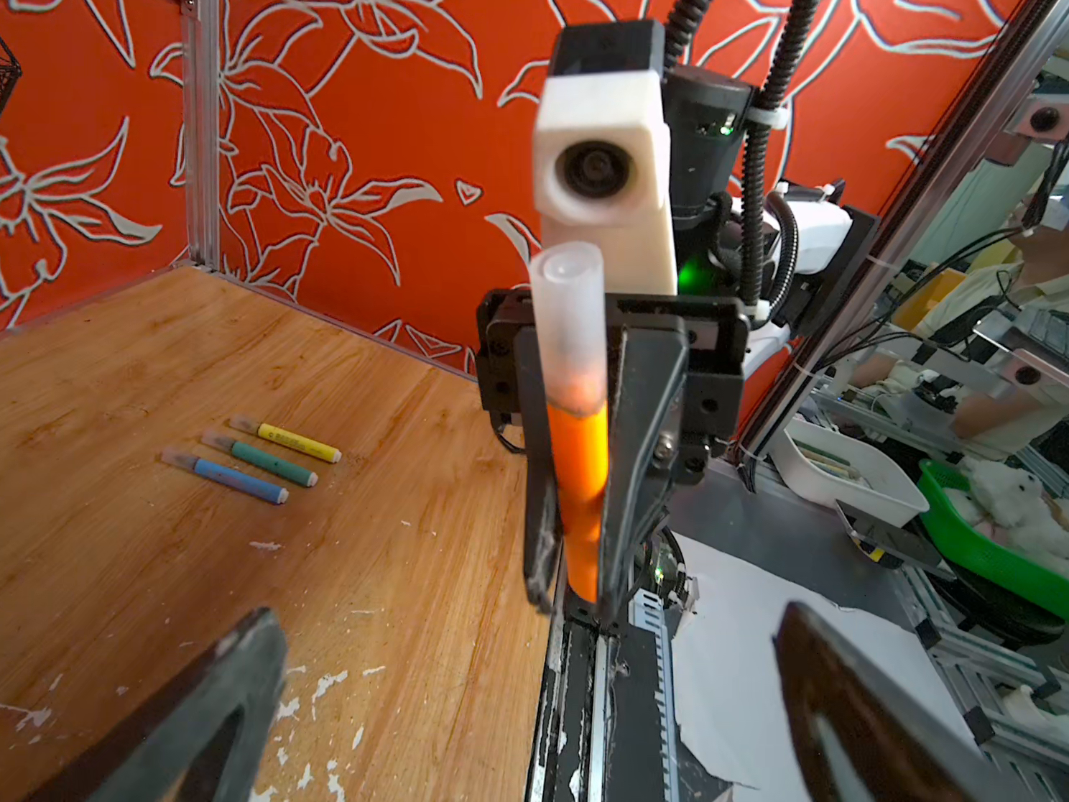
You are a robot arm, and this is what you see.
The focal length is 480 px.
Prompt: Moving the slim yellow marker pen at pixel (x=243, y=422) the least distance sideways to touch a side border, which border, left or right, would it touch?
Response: left

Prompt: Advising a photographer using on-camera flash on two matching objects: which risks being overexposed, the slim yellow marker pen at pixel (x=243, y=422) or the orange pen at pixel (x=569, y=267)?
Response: the orange pen

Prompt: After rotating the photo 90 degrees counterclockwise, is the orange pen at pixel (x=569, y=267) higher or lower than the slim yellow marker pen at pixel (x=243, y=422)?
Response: higher

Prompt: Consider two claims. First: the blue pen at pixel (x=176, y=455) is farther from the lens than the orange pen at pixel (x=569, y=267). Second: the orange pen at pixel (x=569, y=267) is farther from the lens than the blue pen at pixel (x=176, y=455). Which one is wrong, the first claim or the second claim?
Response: the second claim

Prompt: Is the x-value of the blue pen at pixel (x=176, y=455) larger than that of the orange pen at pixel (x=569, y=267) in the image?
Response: no

